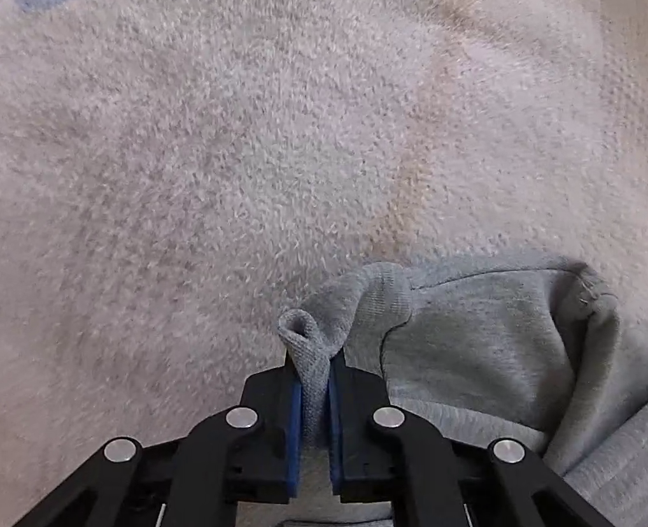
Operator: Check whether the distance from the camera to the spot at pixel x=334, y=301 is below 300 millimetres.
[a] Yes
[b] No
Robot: [a]
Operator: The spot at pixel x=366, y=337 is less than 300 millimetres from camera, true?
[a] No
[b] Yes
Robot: [b]
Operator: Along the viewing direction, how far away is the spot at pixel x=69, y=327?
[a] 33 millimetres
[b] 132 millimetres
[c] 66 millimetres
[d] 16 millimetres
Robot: [b]
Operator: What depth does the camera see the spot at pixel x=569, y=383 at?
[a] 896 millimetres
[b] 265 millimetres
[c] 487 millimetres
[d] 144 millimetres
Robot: [d]
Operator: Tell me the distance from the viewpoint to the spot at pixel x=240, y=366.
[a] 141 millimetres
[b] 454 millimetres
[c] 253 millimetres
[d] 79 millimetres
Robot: [a]
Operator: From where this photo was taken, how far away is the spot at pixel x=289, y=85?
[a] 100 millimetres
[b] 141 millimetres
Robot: [b]
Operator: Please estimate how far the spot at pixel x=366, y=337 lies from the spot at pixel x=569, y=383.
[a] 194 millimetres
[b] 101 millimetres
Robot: [b]
